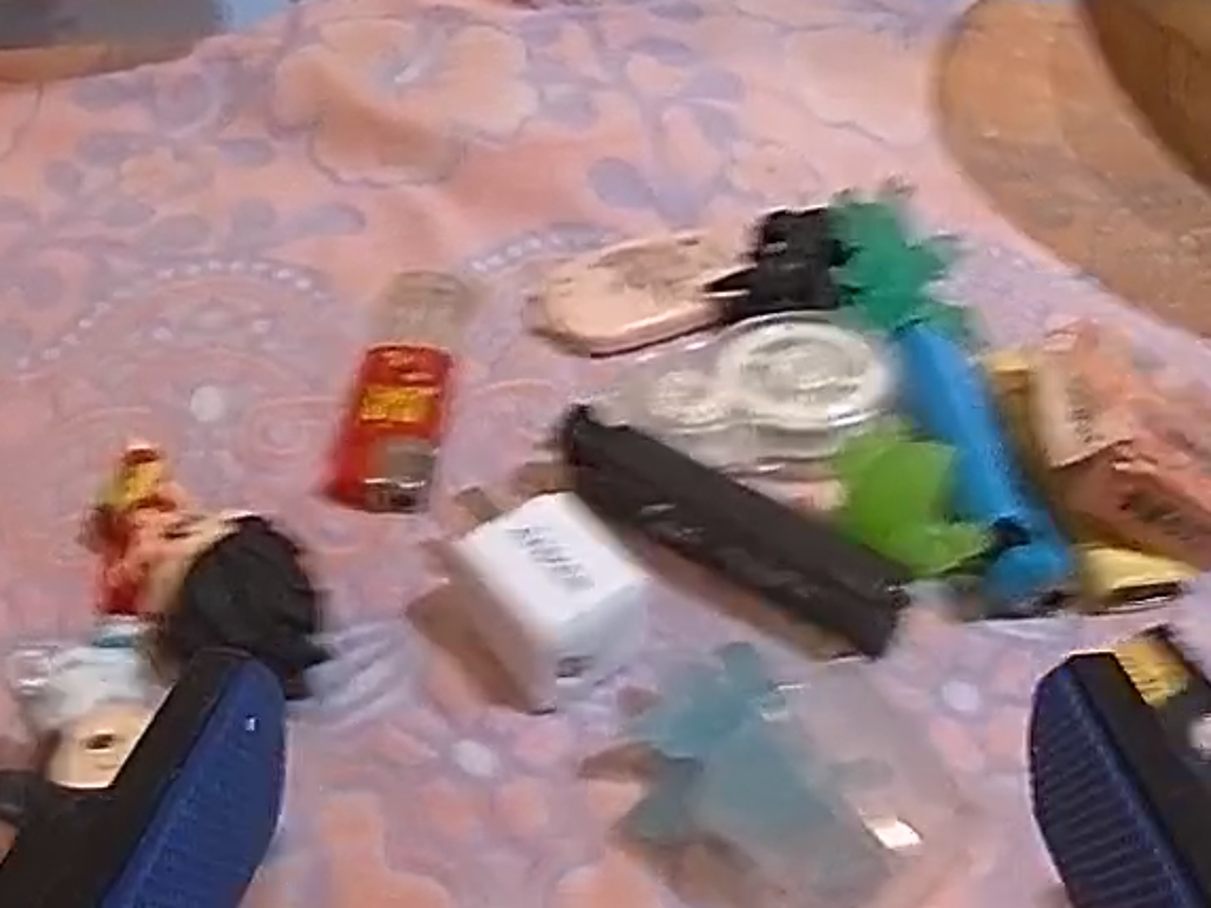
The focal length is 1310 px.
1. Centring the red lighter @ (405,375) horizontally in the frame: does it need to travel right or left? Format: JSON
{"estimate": "right"}
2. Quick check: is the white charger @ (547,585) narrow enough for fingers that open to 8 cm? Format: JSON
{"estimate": true}
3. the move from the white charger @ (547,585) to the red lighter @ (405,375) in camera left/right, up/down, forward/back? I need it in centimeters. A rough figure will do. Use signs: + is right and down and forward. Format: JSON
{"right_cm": -4, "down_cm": -4, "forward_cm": 7}
